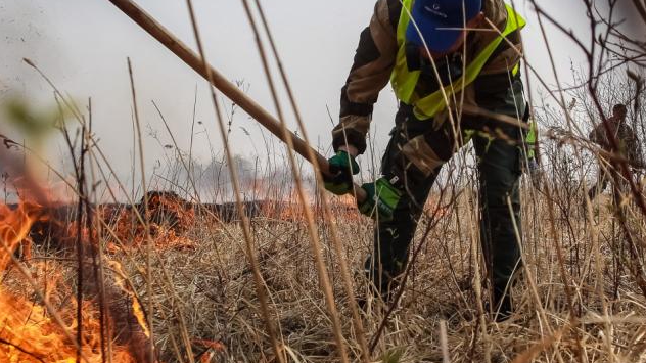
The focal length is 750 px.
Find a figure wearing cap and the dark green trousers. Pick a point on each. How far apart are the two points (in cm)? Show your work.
Figure wearing cap: pixel (436, 116), depth ~ 271.3 cm
Dark green trousers: pixel (490, 199), depth ~ 266.7 cm
Difference in the image plane ~ 35.5 cm
Depth difference = 271.3 - 266.7 = 4.6 cm
Total distance = sqrt(difference in the image plane**2 + depth difference**2) = sqrt(35.5**2 + 4.6**2) = 35.8 cm
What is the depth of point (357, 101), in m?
2.94
